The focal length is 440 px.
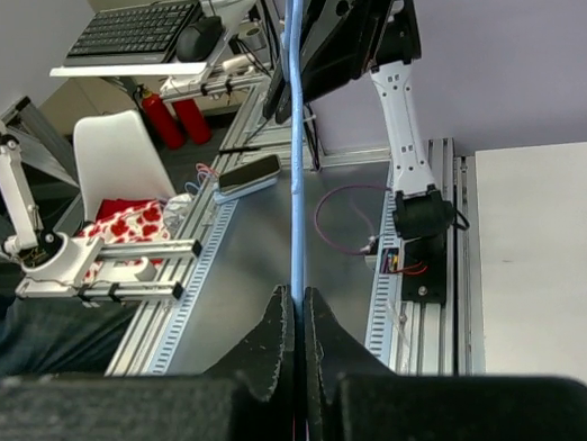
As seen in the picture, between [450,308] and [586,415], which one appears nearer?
[586,415]

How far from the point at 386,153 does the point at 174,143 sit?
101.77 inches

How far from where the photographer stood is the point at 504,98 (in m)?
0.838

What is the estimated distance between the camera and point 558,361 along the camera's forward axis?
561 millimetres

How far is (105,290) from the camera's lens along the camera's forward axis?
0.920m

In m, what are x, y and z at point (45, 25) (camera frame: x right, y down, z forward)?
(-1.411, -1.110, 2.554)

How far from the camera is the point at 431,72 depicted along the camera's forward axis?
2.734 feet

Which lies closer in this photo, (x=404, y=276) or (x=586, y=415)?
(x=586, y=415)

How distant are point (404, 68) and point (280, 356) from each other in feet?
1.953

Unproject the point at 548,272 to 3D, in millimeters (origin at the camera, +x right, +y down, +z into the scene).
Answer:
(387, 79, 650)

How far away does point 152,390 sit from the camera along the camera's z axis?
3.3 centimetres

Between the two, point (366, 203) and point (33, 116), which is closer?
point (366, 203)

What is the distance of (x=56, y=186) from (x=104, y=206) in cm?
124.5

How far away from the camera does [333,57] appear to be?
1.004ft

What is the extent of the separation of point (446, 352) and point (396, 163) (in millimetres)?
281

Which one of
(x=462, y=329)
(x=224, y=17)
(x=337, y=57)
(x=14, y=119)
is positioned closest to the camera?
(x=337, y=57)

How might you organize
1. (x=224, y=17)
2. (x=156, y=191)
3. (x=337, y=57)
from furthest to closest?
(x=156, y=191)
(x=224, y=17)
(x=337, y=57)

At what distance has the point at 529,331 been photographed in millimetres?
601

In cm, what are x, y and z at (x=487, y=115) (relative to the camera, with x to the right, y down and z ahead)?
(38.9, -21.1, 87.4)

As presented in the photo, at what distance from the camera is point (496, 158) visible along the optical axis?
0.848 m

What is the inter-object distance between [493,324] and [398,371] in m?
0.154

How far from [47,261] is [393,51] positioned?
83.3 cm

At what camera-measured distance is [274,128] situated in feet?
3.838
